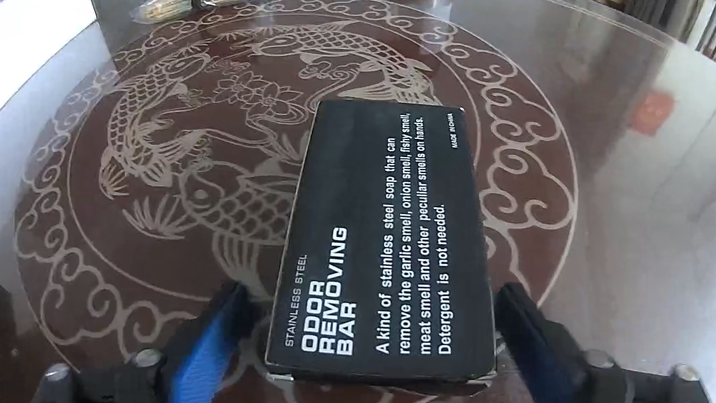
- the black box/the dark round table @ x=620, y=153 closer to camera: black box
- gripper opening for the black box (centimetres): 6
